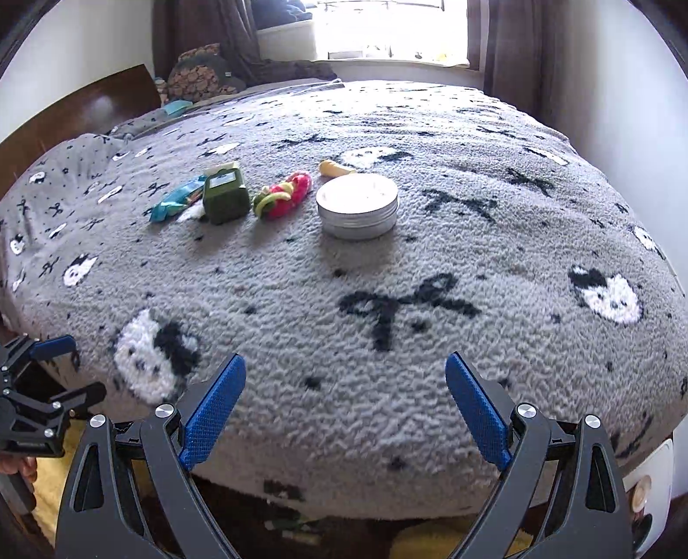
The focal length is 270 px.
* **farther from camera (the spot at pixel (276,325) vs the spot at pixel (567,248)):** The spot at pixel (567,248)
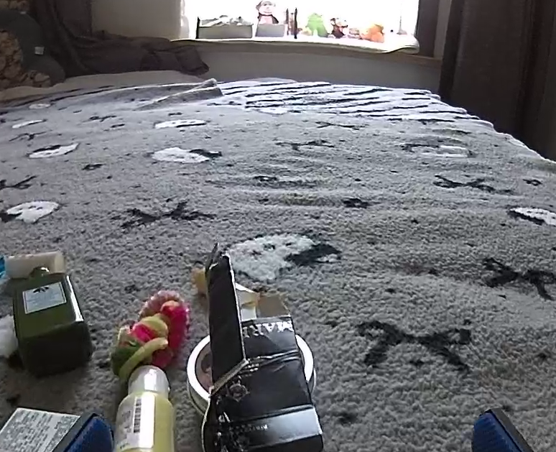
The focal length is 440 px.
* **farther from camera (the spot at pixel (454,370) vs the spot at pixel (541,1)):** The spot at pixel (541,1)
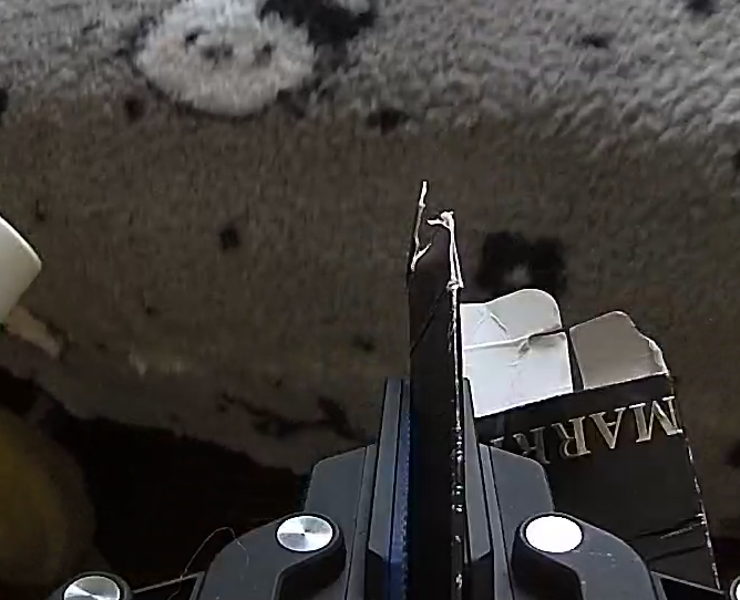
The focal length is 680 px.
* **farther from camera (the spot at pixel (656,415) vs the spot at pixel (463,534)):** The spot at pixel (656,415)
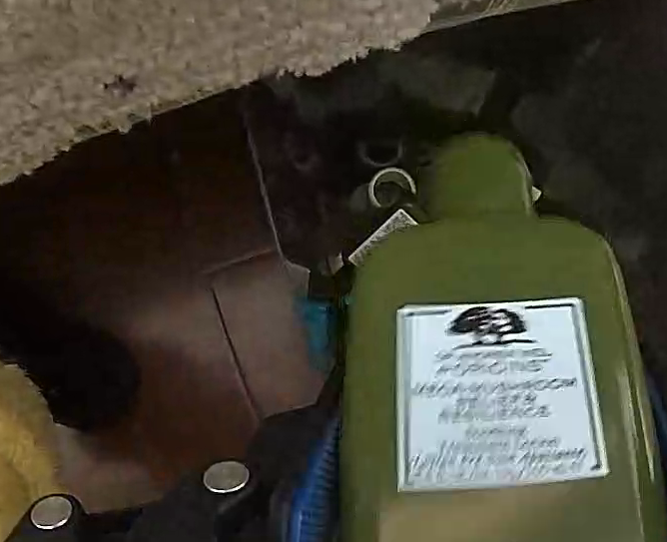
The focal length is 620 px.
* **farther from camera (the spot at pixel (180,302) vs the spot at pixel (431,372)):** The spot at pixel (180,302)
